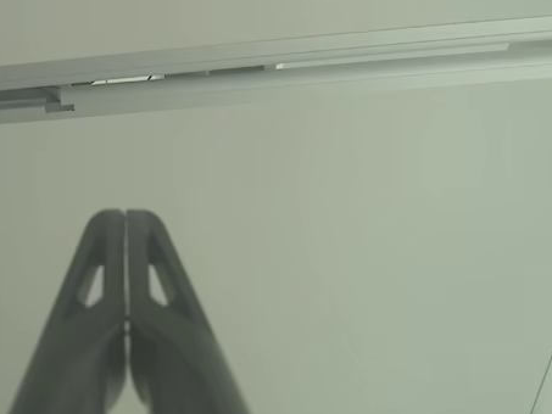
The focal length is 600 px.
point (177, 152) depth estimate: 78 centimeters
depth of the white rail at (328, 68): 79 centimeters
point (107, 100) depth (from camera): 72 centimeters
